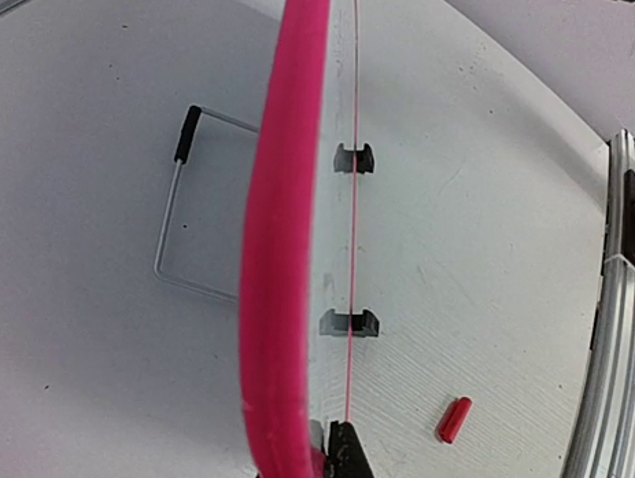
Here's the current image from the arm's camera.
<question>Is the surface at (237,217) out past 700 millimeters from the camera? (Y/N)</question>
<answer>N</answer>
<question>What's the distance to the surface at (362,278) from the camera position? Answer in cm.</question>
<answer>Approx. 38.6 centimeters</answer>
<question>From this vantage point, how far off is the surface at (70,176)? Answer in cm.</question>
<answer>Approx. 32.1 centimeters</answer>
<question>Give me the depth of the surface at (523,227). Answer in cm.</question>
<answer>Approx. 49.7 centimeters</answer>
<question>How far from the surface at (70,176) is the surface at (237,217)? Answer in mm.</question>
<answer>Approx. 137 millimeters</answer>
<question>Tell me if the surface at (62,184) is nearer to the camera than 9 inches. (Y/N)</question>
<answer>N</answer>
